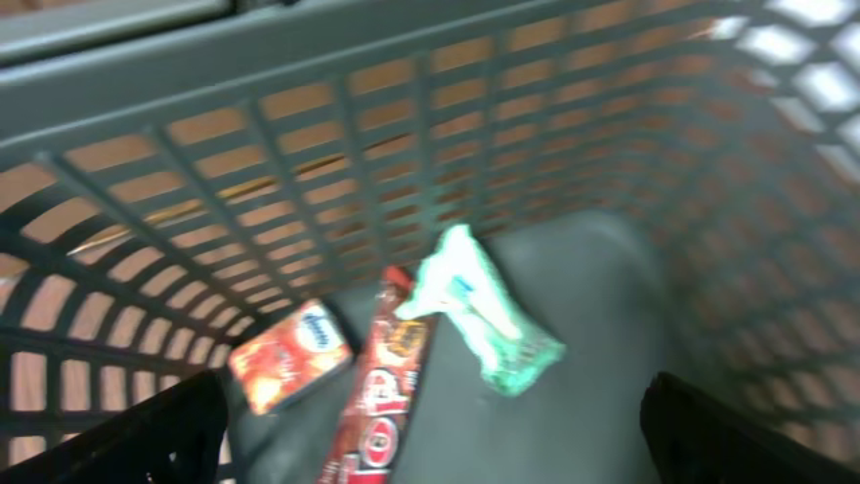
distance camera to the green packet at (461, 291) (m)	0.322
hand lateral shift for the green packet at (461, 291) (m)	right by 0.021
sideways alignment to the red snack packet at (374, 417) (m)	left by 0.041
in-hand camera vertical offset from the gripper's centerline to the red snack packet at (374, 417) (m)	down by 0.174
